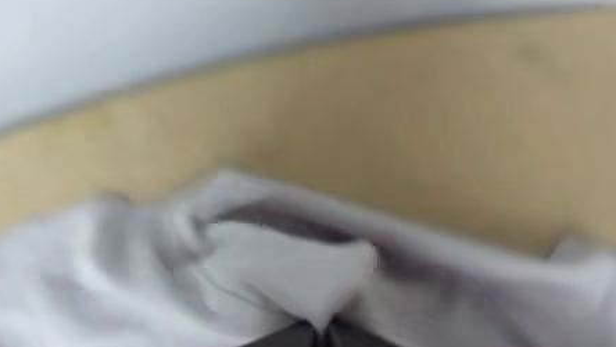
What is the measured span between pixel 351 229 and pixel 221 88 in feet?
0.39

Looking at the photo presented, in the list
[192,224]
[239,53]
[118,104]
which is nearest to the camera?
[192,224]

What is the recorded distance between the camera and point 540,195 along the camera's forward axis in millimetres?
265

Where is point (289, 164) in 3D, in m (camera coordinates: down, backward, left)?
(-0.005, -0.247, 0.010)

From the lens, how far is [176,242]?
195 mm

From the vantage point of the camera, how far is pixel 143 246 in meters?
0.19

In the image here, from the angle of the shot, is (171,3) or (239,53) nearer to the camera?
(171,3)

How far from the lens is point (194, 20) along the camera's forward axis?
26.2cm

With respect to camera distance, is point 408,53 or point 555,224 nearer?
point 555,224

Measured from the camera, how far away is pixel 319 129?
26.3cm

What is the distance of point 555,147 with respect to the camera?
0.954 feet

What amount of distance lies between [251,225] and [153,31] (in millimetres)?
133

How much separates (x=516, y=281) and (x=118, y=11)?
0.787 ft

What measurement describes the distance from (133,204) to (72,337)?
0.07m

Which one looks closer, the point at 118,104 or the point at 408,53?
the point at 118,104

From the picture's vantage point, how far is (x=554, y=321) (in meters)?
0.20

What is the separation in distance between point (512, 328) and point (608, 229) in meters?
0.12

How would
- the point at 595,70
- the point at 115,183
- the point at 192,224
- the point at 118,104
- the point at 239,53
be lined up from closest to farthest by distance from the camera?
the point at 192,224, the point at 115,183, the point at 118,104, the point at 239,53, the point at 595,70

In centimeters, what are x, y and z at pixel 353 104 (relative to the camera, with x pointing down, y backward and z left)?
(-4.0, -27.8, -2.6)

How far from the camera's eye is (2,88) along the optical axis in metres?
0.22

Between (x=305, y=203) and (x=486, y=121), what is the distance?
0.15 m

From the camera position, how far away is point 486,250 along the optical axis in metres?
0.21

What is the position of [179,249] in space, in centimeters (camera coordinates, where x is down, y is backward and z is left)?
(3.1, -19.4, 5.4)
